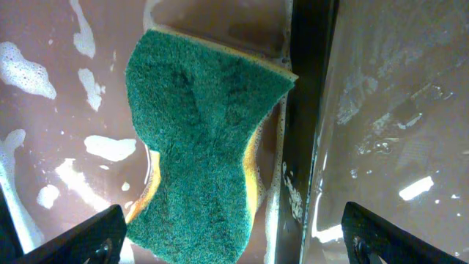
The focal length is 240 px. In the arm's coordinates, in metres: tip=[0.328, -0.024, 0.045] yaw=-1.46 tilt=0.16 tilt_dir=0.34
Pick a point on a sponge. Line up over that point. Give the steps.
Sponge: pixel (204, 90)
Where the gripper would land: (234, 195)
Offset right in the picture ≈ -0.013 m
Offset up in the picture ≈ 0.049 m
Picture right, in the arm's axes = (cos(yaw), sin(yaw)) = (cos(-1.46), sin(-1.46)) = (0.111, -0.994)
Picture up, in the arm's axes = (-sin(yaw), cos(yaw)) = (0.994, 0.111)
Move = offset right × picture right + offset up × picture up = -0.013 × (0.111, -0.994) + 0.049 × (0.994, 0.111) = (0.047, 0.018) m
Goal = tip + move = (0.328, -0.024) + (0.047, 0.018) = (0.375, -0.006) m
Length of the move = √(0.047² + 0.018²) = 0.050 m
Already lined up (within 0.02 m)? 0.050 ≥ 0.02, so no
